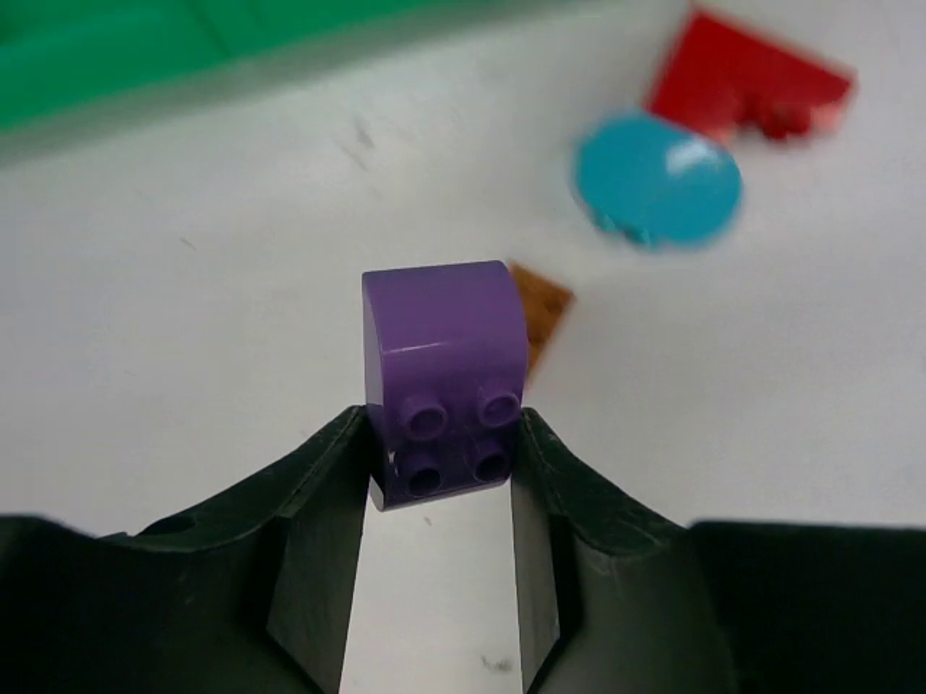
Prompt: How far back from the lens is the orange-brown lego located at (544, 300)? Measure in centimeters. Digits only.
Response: 24.0

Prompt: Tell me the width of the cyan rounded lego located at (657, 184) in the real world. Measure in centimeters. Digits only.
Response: 4.1

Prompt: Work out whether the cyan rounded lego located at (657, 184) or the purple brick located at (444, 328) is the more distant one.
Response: cyan rounded lego

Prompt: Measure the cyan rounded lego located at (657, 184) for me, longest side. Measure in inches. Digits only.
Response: 2.4

